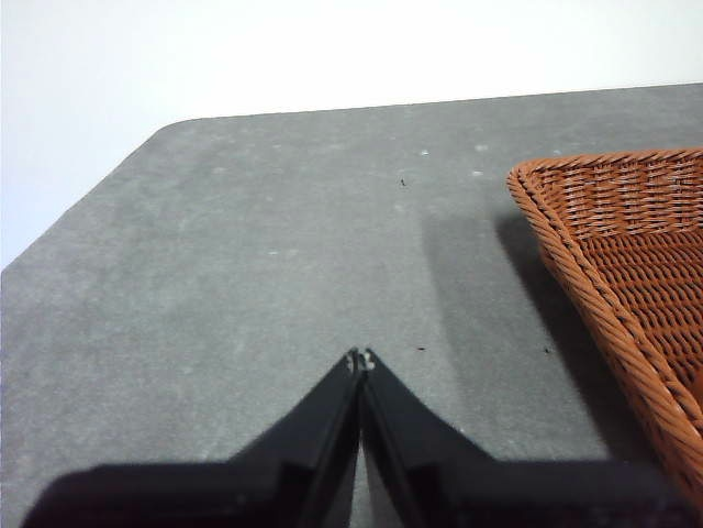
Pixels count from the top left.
Input: Which is nearer to us in this shot, point (55, 354) or point (25, 84)?
Output: point (55, 354)
Input: Say how far point (467, 35) is from point (25, 84).
Output: 24.3 in
Input: Along the viewing direction, how far away is point (309, 171)?
Output: 21.4 in
Input: In this image, which is closer: point (335, 207) or point (209, 118)?
Output: point (335, 207)
Input: Based on this photo, what's the distance between point (309, 171) and point (335, 207)?
Output: 3.8 in
